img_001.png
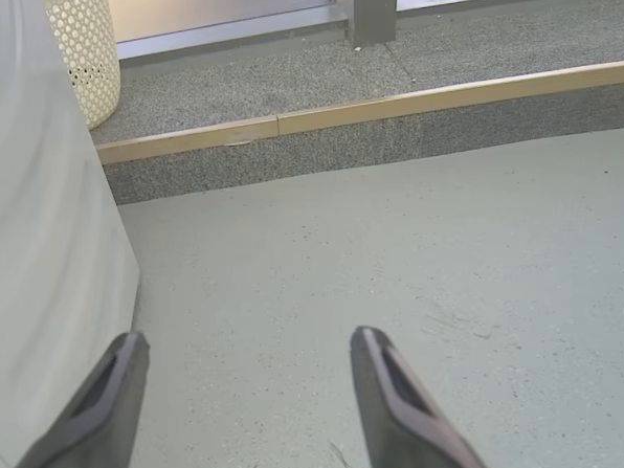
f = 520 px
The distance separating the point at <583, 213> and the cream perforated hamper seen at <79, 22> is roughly 84.2 cm.
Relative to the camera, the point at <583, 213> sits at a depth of 85.2 cm.
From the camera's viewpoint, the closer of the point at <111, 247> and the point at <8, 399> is the point at <8, 399>.
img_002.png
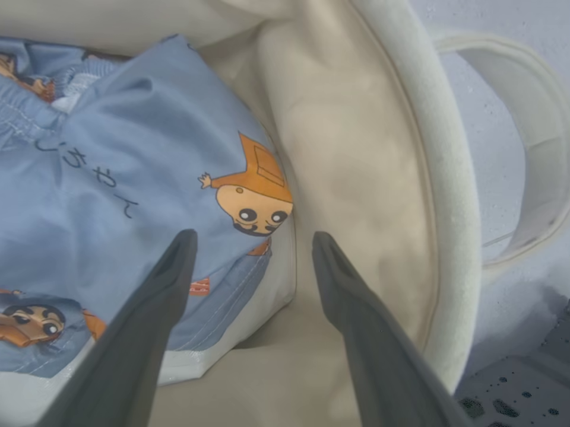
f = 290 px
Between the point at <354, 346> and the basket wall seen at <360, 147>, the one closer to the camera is the point at <354, 346>.
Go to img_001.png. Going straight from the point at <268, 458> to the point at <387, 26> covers 87.2 cm.
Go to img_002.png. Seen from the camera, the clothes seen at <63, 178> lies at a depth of 12.8 cm.
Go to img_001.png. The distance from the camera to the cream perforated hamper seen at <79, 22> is 79.4 cm.
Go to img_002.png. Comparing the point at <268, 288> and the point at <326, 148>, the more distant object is the point at <268, 288>.
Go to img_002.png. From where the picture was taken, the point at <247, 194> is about 16.1 cm away.
